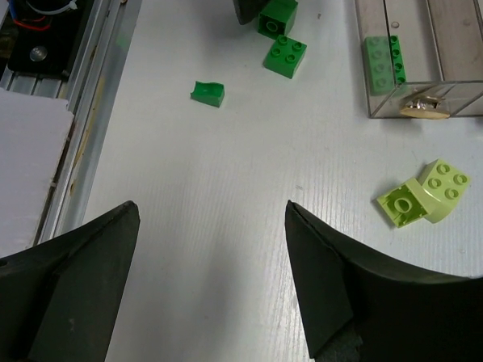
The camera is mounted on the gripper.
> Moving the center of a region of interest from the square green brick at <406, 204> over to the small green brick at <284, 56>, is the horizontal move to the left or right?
Left.
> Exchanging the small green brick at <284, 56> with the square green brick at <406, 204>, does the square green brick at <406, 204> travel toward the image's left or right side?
Left.
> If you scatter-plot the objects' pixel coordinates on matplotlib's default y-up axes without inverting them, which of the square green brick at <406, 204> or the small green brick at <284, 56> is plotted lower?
The small green brick.
